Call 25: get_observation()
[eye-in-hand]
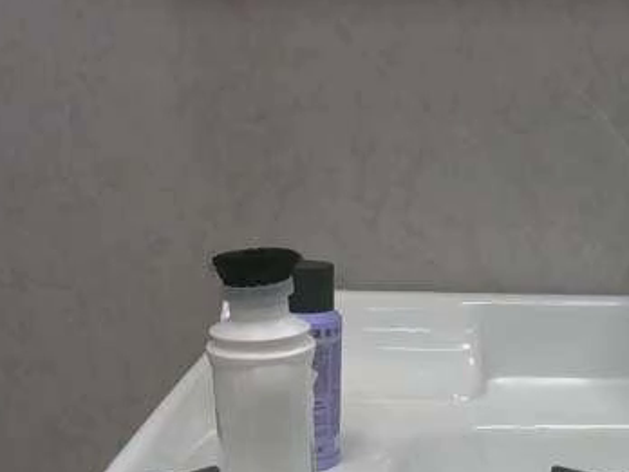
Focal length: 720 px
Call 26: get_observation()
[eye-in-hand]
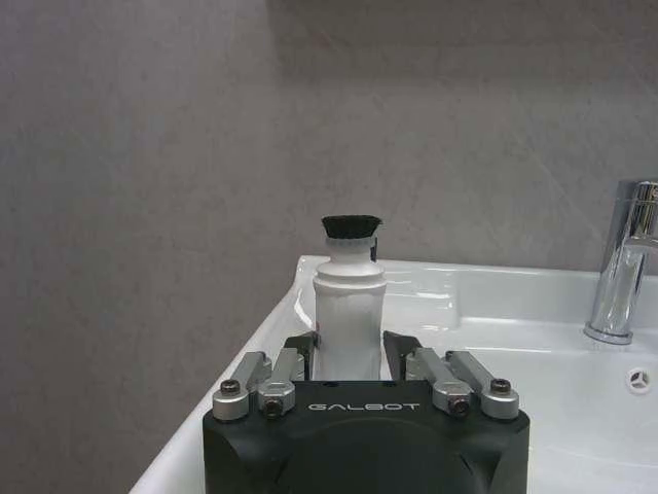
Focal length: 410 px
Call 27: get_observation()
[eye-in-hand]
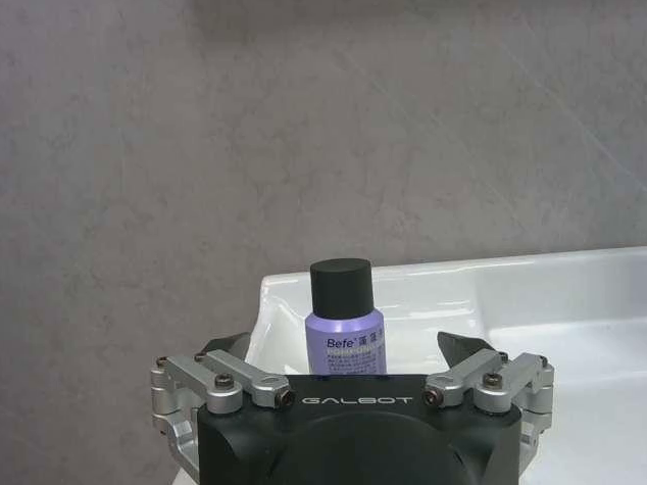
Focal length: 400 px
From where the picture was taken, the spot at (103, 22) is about 40.6 centimetres away.
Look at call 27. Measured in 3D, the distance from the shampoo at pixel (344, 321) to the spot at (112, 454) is 46.2 centimetres.
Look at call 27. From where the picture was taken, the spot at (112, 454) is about 50.0 centimetres away.
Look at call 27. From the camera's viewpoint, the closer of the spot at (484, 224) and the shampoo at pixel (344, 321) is the shampoo at pixel (344, 321).
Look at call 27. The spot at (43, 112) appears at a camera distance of 42.6 centimetres.
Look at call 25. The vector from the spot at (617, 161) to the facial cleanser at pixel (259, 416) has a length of 45.8 centimetres.
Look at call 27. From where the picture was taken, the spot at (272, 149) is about 41.8 centimetres away.
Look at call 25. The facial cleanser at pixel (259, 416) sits 25.0 centimetres from the camera.
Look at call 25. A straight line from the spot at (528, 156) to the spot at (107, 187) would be 36.4 centimetres long.
